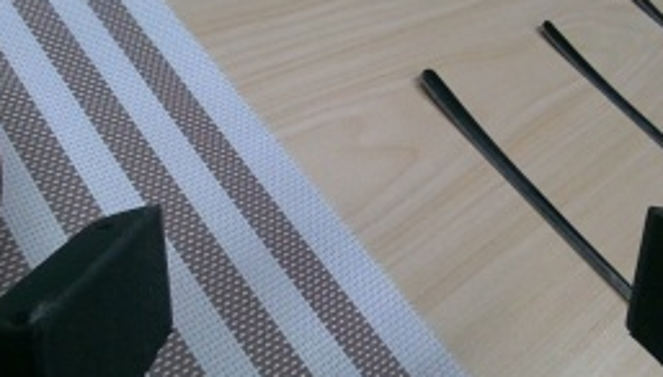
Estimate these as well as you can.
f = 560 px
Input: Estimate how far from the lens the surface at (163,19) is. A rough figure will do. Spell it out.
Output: Eight inches.
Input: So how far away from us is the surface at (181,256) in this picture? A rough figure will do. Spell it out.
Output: Six inches.
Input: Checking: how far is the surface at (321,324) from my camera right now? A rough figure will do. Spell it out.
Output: Six inches.
